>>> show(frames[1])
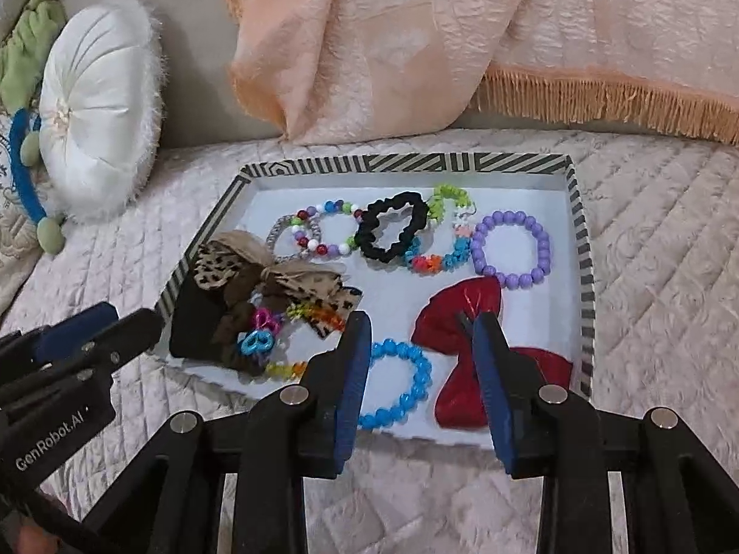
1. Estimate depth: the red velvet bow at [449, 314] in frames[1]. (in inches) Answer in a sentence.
From the lens, the red velvet bow at [449, 314] in frames[1] is about 9.2 in away.
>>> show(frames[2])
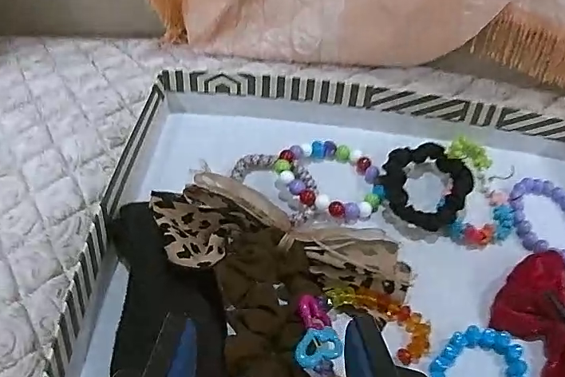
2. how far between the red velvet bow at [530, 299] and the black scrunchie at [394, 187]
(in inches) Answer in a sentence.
The distance from the red velvet bow at [530, 299] to the black scrunchie at [394, 187] is 4.2 in.
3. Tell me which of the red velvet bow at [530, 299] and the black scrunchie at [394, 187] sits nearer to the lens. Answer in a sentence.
For the red velvet bow at [530, 299] versus the black scrunchie at [394, 187], closer to the camera is the red velvet bow.
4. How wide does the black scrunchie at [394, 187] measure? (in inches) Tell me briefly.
The black scrunchie at [394, 187] measures 2.2 in across.
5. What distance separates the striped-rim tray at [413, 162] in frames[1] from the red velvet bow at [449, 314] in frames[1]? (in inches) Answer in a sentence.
Measured in 3D, the distance from the striped-rim tray at [413, 162] in frames[1] to the red velvet bow at [449, 314] in frames[1] is 5.9 in.
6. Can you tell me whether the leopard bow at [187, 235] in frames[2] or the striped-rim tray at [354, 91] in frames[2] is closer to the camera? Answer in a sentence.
Of the leopard bow at [187, 235] in frames[2] and the striped-rim tray at [354, 91] in frames[2], the lower depth value goes to the leopard bow.
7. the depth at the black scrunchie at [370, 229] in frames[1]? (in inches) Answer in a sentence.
By my estimate, the black scrunchie at [370, 229] in frames[1] is 11.9 in from the camera.
